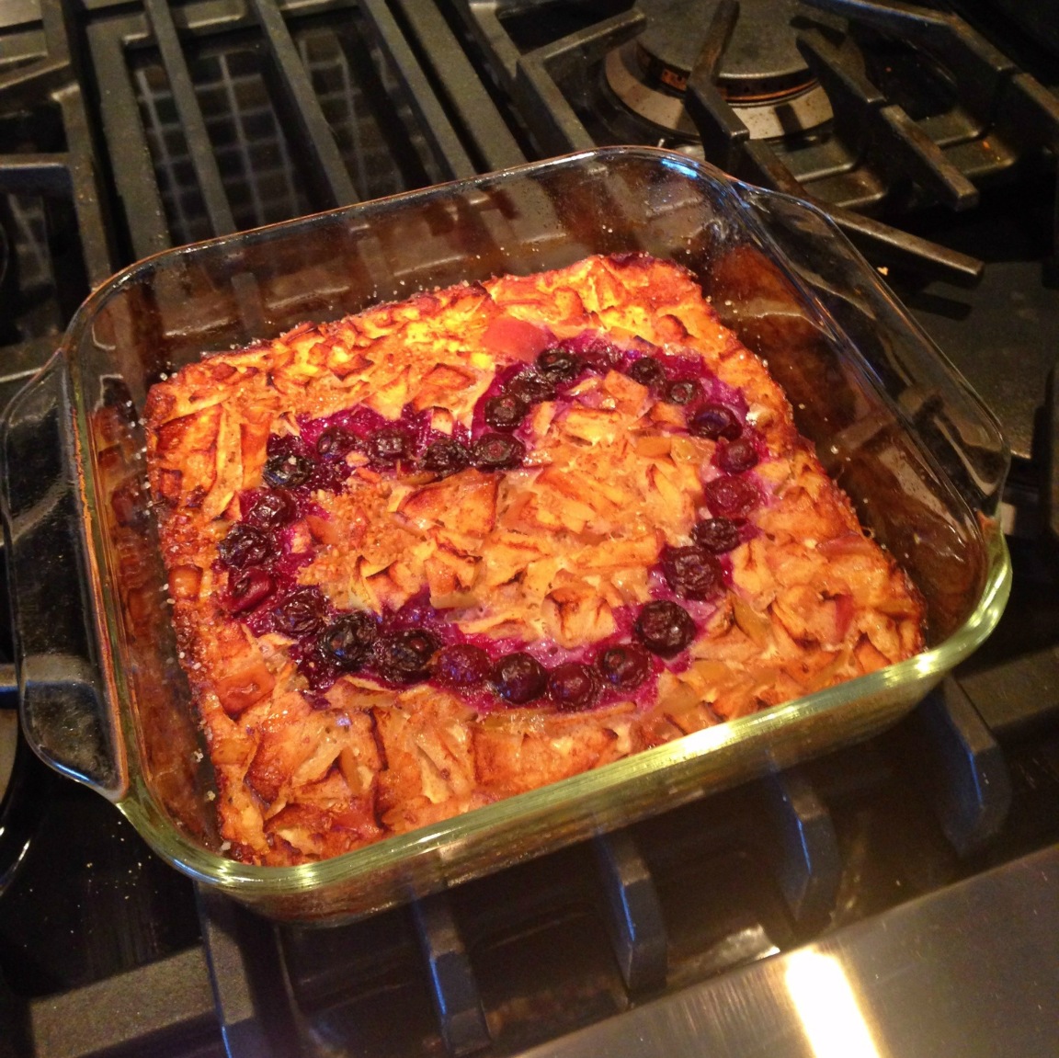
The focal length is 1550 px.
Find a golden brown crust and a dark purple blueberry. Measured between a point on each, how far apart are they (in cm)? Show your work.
Golden brown crust: at (496, 552), depth ≈ 45.7 cm
Dark purple blueberry: at (666, 628), depth ≈ 43.8 cm
Difference in the image plane ≈ 5.2 cm
Depth difference = 45.7 - 43.8 = 1.9 cm
Total distance = sqrt(difference in the image plane^2 + depth difference^2) = sqrt(5.2^2 + 1.9^2) = 5.5 cm
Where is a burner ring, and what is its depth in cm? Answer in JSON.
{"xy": [745, 107], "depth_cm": 55.5}
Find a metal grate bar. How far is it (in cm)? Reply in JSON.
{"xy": [785, 181], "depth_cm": 50.2}
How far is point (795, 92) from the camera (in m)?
0.559
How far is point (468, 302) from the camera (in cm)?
51.4
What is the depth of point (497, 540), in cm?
46.0
